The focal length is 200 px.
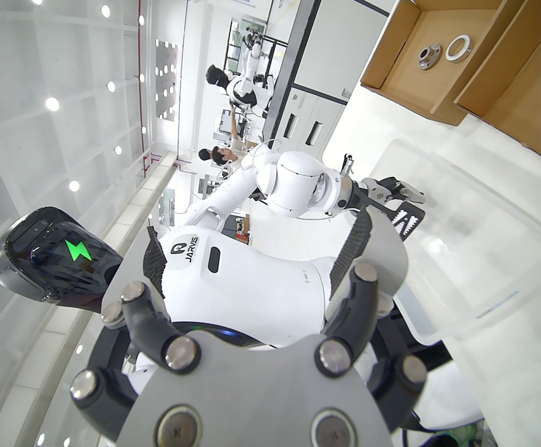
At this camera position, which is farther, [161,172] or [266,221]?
[161,172]

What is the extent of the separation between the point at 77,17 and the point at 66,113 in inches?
56.09

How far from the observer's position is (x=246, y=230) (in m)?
4.131

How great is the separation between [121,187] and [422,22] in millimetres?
5734

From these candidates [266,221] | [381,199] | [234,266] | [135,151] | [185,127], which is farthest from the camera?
[185,127]

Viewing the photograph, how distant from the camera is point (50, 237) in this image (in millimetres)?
386

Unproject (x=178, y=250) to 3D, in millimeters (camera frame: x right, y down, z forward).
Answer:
(-168, 74, 417)

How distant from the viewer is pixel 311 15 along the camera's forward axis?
72.4cm

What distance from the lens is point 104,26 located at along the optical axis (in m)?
3.224

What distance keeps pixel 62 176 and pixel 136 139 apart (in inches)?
86.23

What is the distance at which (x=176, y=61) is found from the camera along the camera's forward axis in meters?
4.693

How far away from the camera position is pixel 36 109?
2.584 meters

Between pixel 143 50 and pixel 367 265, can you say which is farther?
pixel 143 50

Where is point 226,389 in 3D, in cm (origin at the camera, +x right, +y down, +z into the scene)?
(-0.8, 4.5, 5.0)

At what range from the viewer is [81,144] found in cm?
352.6

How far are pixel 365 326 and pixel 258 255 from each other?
1.480ft

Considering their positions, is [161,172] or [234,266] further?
[161,172]

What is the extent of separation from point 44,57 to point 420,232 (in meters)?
4.415

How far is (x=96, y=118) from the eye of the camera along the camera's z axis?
3.701 m

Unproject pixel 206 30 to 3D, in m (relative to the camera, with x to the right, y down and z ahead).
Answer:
(-1.154, -4.063, 4.309)

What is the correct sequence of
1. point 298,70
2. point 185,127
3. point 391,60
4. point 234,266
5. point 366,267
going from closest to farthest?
point 366,267 → point 234,266 → point 391,60 → point 298,70 → point 185,127

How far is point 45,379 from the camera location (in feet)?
9.174

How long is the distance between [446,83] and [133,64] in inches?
228.63
